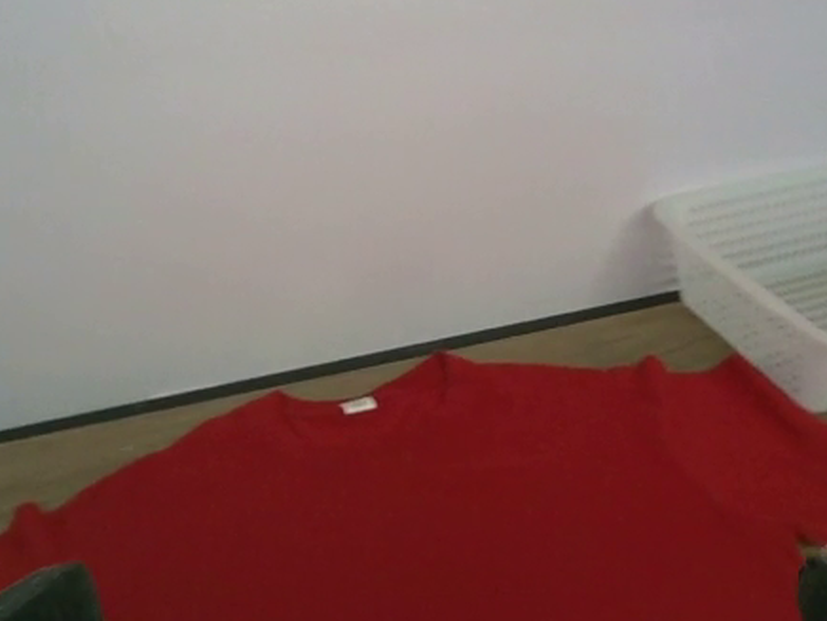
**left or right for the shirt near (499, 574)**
right

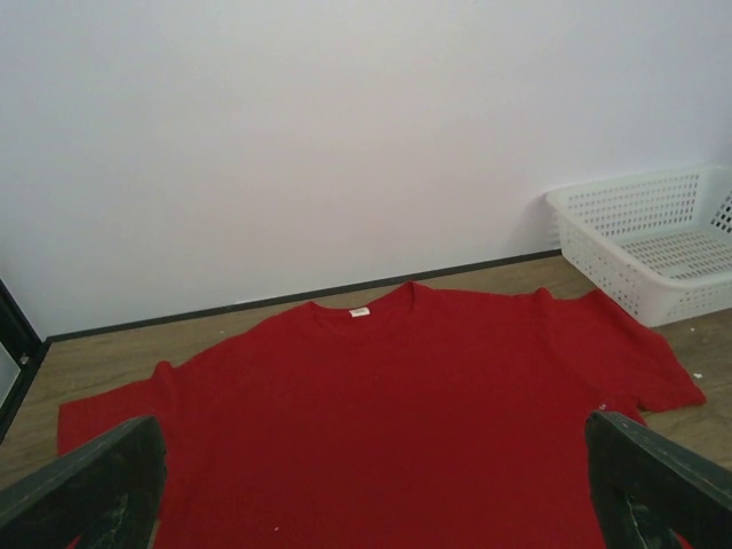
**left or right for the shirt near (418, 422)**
right

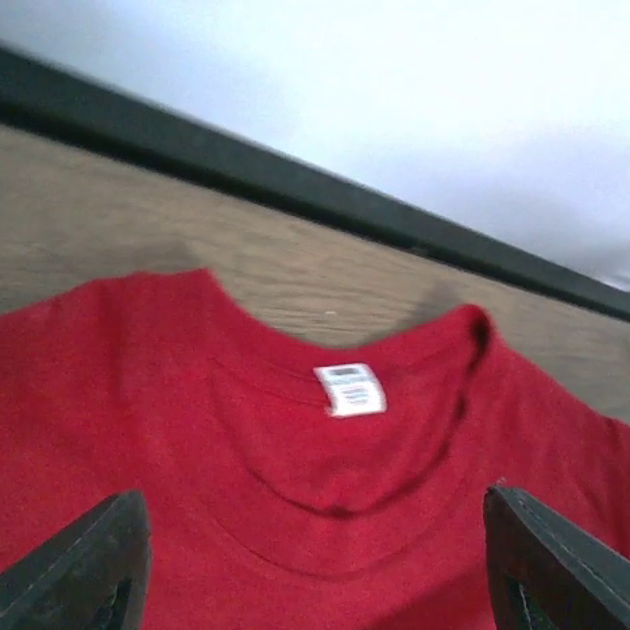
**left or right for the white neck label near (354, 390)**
right

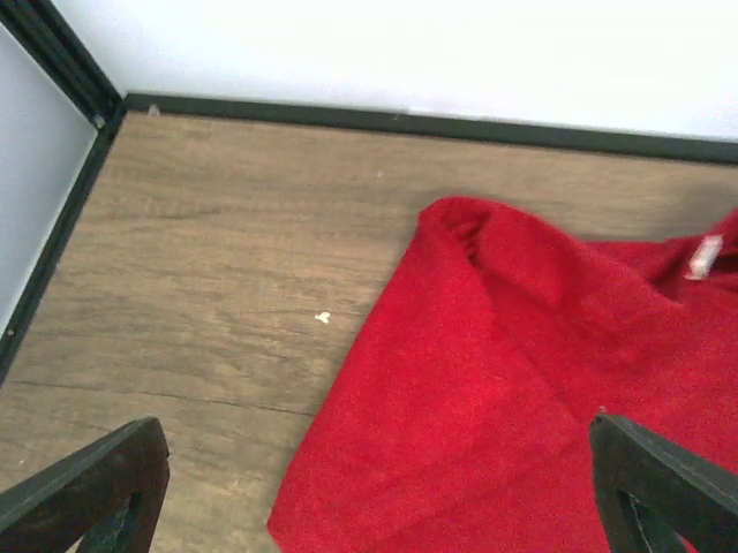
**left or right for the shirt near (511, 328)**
right

